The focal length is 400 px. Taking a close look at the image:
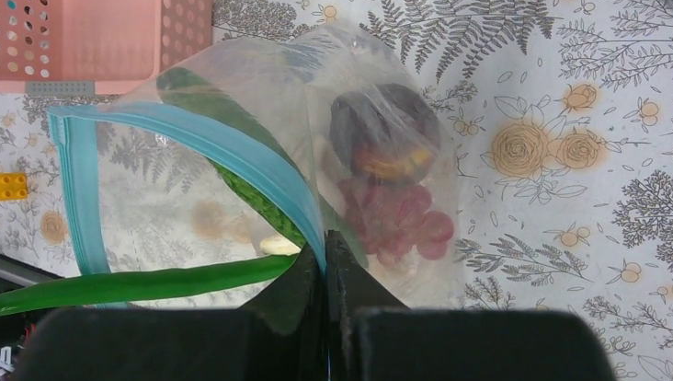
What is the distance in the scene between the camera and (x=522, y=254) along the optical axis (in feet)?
1.032

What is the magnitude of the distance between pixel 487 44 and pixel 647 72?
111 millimetres

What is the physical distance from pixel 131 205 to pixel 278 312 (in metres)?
0.407

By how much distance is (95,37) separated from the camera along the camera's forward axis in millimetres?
419

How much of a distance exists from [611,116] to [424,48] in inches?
5.81

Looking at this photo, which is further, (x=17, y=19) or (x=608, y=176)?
(x=17, y=19)

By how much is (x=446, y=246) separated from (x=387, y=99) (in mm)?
126

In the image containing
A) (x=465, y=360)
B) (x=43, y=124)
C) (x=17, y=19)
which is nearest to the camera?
(x=465, y=360)

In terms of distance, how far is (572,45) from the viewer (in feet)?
0.970

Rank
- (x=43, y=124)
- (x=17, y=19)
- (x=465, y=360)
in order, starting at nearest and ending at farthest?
(x=465, y=360), (x=17, y=19), (x=43, y=124)

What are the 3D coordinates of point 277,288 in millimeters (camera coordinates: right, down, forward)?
(-14, 22, 90)

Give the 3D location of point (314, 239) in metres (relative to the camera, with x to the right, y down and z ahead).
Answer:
(-0.007, 0.015, 0.124)

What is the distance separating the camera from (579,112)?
11.70 inches

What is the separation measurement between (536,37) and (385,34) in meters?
0.116

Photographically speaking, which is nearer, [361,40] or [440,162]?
[440,162]

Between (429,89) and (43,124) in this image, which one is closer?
(429,89)

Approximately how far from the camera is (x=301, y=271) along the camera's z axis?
0.101 metres

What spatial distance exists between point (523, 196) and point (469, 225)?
1.85 inches

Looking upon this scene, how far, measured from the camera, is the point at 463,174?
0.324 meters

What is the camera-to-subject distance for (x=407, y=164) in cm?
30.0

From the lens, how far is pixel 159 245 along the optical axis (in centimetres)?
41.6

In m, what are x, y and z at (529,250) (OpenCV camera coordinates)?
(0.151, 0.047, 0.313)

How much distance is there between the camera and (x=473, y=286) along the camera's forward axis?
1.074 feet
